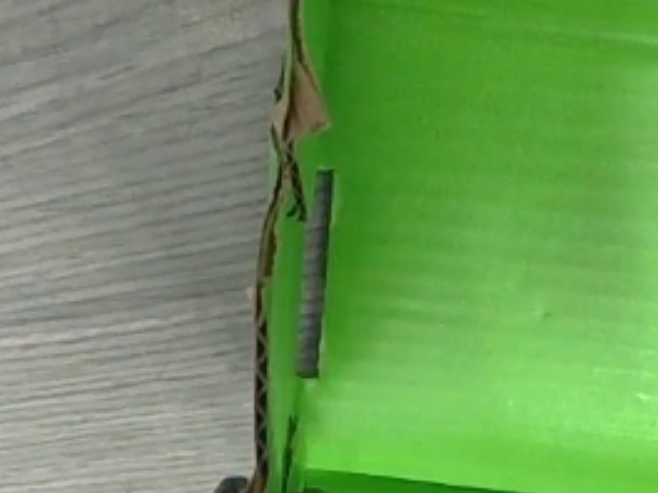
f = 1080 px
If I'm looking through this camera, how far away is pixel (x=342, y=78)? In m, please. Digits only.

0.125

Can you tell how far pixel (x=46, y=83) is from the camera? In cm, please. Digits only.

13.4

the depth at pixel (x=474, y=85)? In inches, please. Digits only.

4.9

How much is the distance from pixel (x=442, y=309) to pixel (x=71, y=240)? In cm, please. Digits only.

5.2

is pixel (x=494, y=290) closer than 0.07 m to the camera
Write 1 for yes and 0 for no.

0

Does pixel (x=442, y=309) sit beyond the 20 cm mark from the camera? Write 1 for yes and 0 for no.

0

